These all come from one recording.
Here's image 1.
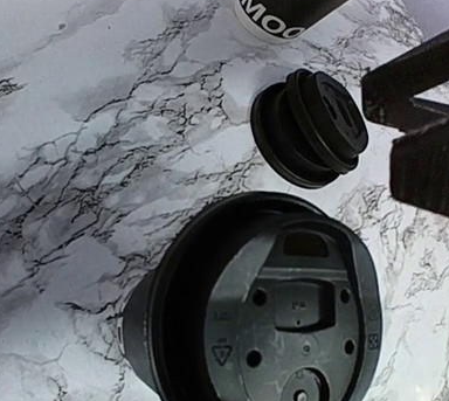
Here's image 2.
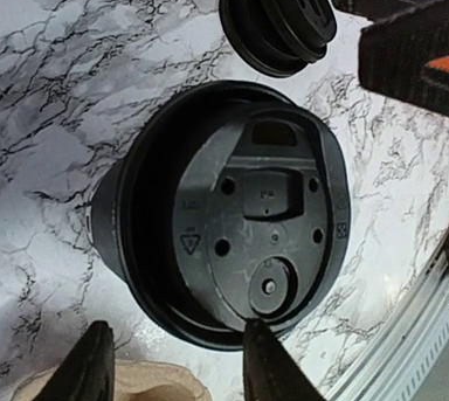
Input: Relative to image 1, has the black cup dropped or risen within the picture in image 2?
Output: risen
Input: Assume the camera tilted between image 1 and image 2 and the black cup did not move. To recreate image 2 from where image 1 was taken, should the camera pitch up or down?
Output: down
